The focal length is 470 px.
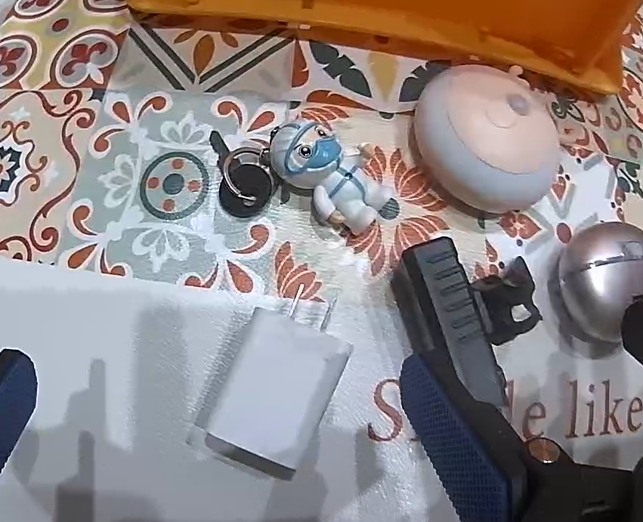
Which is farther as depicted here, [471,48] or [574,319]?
[471,48]

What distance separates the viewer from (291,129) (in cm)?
17.4

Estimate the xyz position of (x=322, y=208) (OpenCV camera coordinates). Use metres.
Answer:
(0.000, -0.020, 0.180)

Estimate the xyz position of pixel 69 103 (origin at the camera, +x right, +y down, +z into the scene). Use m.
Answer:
(-0.123, -0.079, 0.196)

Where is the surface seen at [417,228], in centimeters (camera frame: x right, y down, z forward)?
(4.1, -1.3, 19.6)

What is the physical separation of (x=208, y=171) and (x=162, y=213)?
28 millimetres

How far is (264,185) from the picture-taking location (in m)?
0.188

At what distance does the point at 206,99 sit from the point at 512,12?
0.540ft

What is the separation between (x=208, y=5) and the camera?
0.204 metres

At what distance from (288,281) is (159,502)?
0.101 metres

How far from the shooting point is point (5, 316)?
163 millimetres

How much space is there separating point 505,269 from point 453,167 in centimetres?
5.1

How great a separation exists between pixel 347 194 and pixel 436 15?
11.9 cm

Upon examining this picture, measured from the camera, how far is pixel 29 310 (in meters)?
0.166

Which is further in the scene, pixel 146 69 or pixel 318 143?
pixel 146 69

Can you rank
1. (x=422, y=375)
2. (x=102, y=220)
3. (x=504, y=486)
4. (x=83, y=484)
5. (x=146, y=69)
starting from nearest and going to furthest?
(x=504, y=486), (x=422, y=375), (x=83, y=484), (x=102, y=220), (x=146, y=69)

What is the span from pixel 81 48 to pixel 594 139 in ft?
0.957

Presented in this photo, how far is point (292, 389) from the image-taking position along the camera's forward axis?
0.149 metres

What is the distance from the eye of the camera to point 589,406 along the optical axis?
18.2 cm

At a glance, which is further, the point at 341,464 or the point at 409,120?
the point at 409,120

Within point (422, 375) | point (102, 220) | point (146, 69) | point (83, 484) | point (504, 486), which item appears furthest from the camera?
point (146, 69)

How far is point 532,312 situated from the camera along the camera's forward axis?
0.529 ft

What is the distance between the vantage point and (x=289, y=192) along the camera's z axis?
195 millimetres
